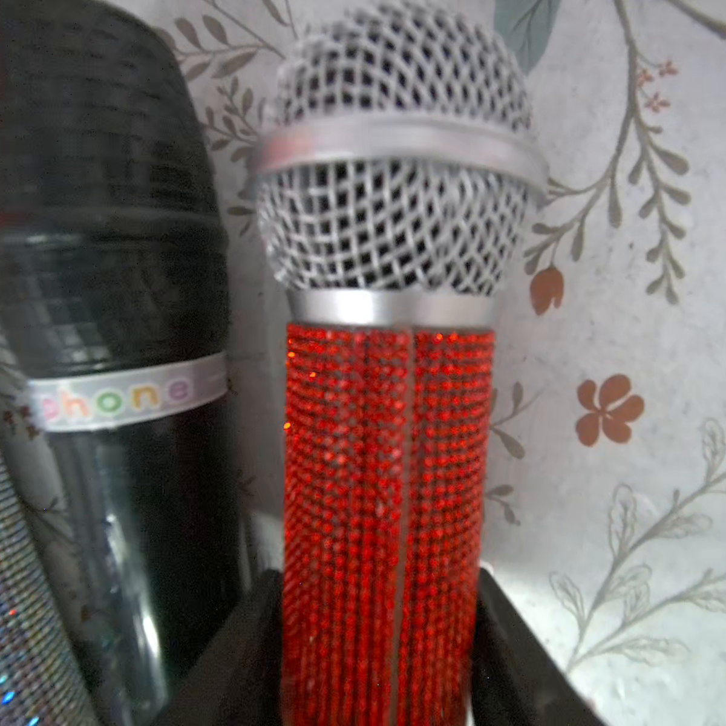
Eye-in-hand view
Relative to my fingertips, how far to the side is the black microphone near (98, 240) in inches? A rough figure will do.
left: 2
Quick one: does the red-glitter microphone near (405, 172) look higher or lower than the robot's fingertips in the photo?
Higher.
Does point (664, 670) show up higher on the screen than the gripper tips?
No.
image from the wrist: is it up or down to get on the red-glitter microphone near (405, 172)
up
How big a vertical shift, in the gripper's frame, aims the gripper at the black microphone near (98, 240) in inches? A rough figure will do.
up: 3
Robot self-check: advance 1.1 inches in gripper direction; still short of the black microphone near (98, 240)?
No.
